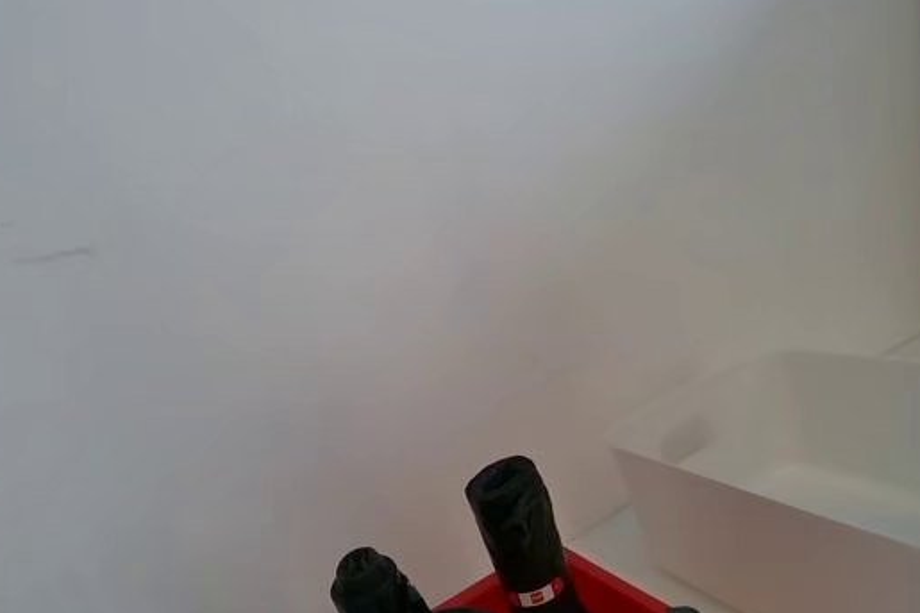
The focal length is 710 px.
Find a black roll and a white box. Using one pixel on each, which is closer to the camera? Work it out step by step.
Black roll: at (508, 495), depth ≈ 39.4 cm
White box: at (844, 495), depth ≈ 56.3 cm
Depths: 39.4 < 56.3
Closer: black roll
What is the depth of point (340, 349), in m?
0.505
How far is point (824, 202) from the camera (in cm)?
70.8
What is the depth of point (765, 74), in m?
0.642
